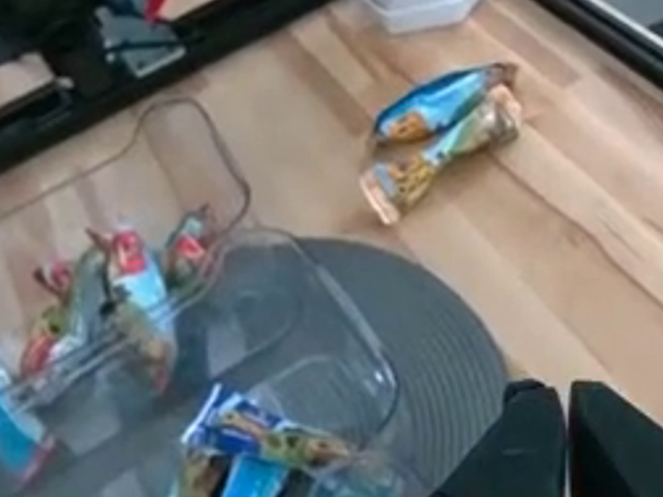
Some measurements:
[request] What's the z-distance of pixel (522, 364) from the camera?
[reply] 50.4cm
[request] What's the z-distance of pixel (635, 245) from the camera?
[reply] 53.4cm
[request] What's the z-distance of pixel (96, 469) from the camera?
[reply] 55.8cm
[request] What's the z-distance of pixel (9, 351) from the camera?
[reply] 66.3cm
